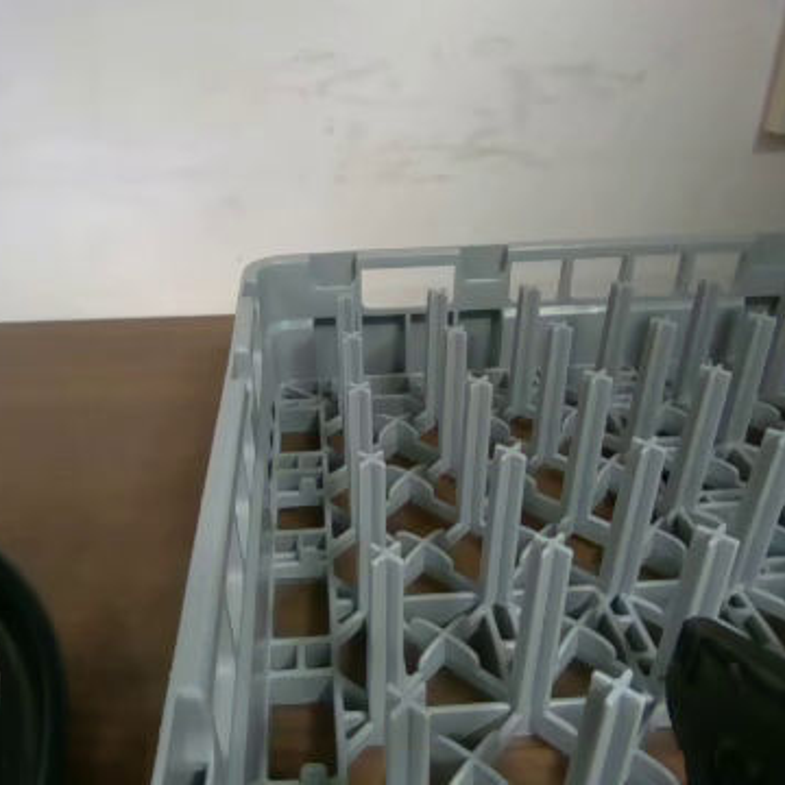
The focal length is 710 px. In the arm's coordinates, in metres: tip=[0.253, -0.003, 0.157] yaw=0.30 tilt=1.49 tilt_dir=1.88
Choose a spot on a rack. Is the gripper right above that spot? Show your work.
Rack: at (511, 480)
Going straight down, the gripper lands: below the image
Error right in the image: about 0.065 m
Error up in the image: about 0.154 m
Image right, in the arm's axes = (cos(yaw), sin(yaw)) = (cos(0.30), sin(0.30)) = (0.955, 0.296)
Image up, in the arm's axes = (-sin(yaw), cos(yaw)) = (-0.296, 0.955)
Move = error right * image right + error up * image up = 0.065 * (0.955, 0.296) + 0.154 * (-0.296, 0.955) = (0.016, 0.166) m
Target = tip + move = (0.253, -0.003) + (0.016, 0.166) = (0.269, 0.163) m
Distance to move = sqrt(0.016^2 + 0.166^2) = 0.167 m
Lined up (within 0.02 m)? 0.167 >= 0.02, so no
